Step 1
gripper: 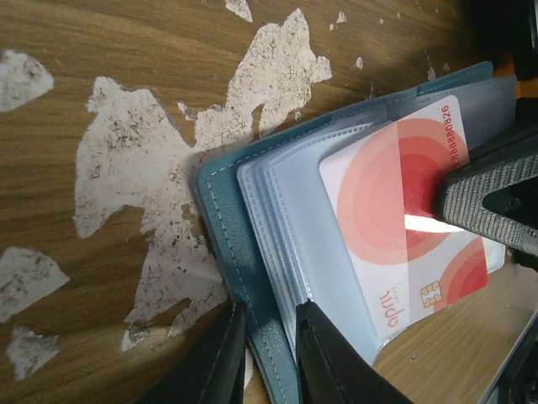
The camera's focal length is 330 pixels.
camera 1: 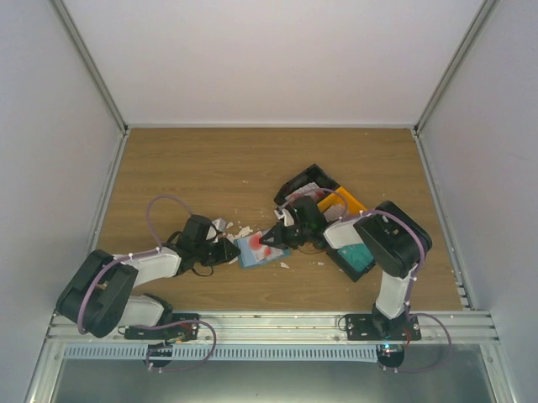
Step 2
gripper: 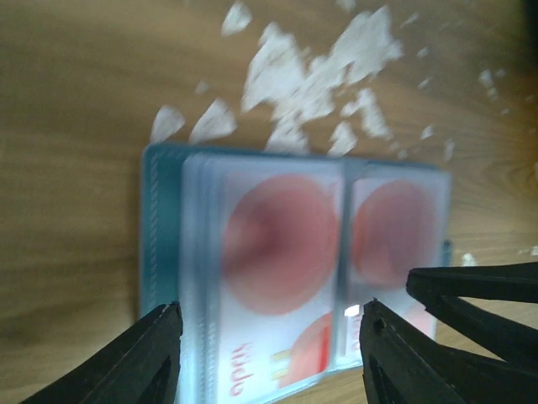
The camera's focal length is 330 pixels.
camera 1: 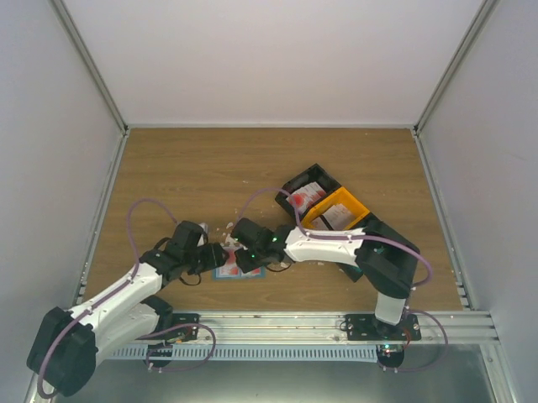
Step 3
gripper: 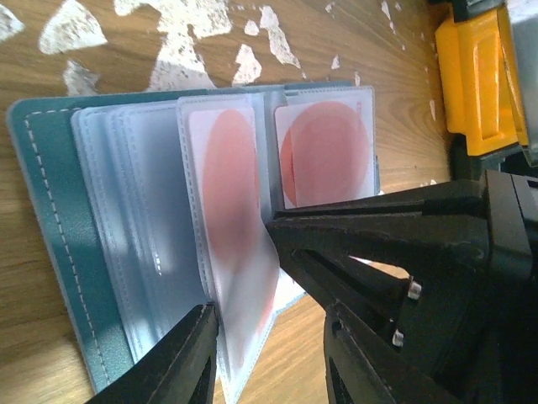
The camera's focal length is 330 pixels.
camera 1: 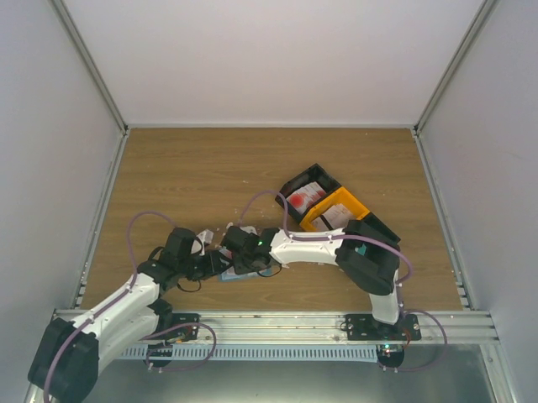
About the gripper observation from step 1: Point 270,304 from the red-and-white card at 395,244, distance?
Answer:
53 mm
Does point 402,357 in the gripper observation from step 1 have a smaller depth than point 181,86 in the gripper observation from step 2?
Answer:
No
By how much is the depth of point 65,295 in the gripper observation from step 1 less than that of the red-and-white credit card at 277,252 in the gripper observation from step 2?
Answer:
55 mm
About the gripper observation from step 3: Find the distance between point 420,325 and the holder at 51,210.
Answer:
108 mm
